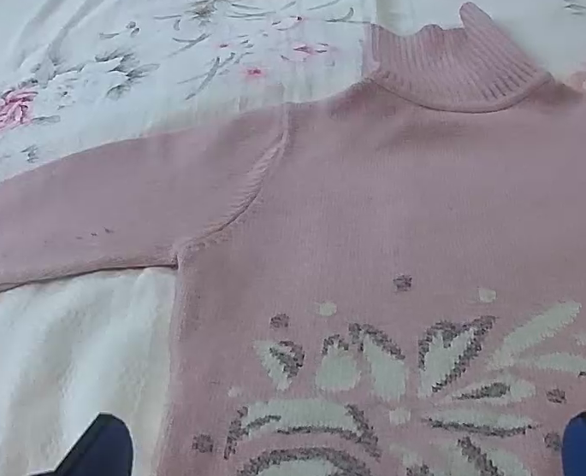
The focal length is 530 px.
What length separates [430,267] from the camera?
344mm

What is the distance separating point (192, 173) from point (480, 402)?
293 millimetres

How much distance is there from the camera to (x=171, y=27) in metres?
0.62

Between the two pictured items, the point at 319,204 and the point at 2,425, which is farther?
the point at 319,204

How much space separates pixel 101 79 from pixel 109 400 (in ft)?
1.32

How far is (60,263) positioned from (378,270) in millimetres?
247

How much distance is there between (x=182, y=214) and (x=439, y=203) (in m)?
0.20

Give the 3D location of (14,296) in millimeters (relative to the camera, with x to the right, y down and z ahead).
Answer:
(-222, 43, 373)

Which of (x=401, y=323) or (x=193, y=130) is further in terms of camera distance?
(x=193, y=130)

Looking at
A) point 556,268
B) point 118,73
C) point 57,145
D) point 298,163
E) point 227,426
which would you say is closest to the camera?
point 227,426

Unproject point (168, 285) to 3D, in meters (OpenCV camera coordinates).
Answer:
(-0.089, 0.033, 0.363)

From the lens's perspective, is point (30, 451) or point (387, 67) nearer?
point (30, 451)

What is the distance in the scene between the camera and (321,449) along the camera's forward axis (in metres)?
0.27

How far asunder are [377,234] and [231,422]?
0.549 ft

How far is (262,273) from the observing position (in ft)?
1.19

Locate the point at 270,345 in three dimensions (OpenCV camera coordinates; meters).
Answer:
(-0.014, 0.067, 0.321)

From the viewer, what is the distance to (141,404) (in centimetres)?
30.2

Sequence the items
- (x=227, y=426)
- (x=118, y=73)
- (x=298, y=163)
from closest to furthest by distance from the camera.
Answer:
1. (x=227, y=426)
2. (x=298, y=163)
3. (x=118, y=73)

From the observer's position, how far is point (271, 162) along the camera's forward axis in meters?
0.43

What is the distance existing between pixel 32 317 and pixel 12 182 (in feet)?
0.56

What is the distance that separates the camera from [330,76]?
50.9cm

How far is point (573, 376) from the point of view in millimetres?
268

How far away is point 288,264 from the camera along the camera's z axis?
14.36 inches
